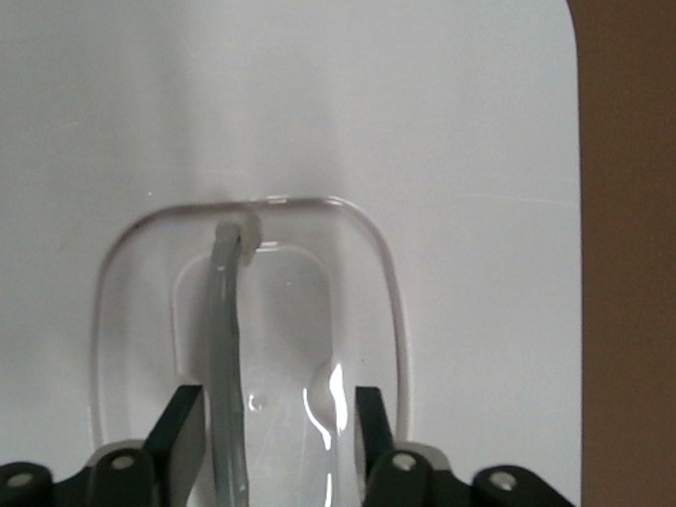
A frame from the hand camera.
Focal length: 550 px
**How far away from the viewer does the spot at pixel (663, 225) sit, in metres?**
0.385 metres

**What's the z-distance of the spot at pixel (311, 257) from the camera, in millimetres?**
178 millimetres

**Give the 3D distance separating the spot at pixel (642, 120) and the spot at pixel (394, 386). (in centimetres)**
29.2 centimetres

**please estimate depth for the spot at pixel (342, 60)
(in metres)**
0.167 metres

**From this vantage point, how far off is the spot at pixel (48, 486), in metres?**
0.110 metres

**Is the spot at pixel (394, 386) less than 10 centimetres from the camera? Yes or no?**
No

